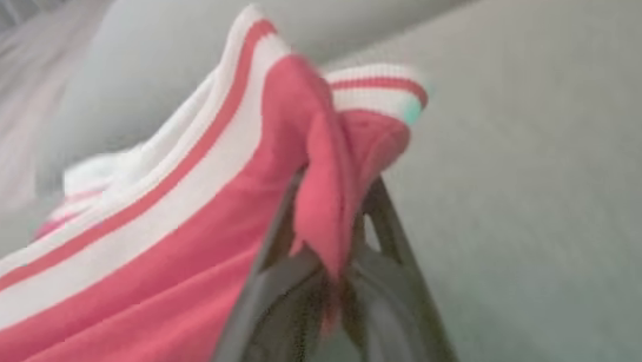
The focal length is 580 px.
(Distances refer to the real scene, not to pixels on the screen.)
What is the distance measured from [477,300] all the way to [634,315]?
0.047 meters

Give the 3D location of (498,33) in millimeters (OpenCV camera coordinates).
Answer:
(104, -86, 333)

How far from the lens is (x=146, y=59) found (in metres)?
0.633

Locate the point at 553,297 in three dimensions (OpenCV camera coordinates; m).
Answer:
(0.074, 0.037, 0.186)

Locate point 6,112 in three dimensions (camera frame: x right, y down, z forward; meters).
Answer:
(-1.111, -0.243, 2.049)

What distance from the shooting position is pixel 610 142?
0.746 ft

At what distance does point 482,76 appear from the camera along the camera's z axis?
301mm

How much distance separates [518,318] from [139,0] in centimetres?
83.1

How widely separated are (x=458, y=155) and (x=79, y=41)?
99.62 inches

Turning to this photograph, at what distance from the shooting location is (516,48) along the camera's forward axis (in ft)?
1.019

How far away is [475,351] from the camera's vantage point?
0.183 meters

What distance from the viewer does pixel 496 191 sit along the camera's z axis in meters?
0.229

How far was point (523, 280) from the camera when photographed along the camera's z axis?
0.640 ft

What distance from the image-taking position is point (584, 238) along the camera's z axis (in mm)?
198

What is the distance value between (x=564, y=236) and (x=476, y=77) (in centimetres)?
12.6

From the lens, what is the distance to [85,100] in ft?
2.085
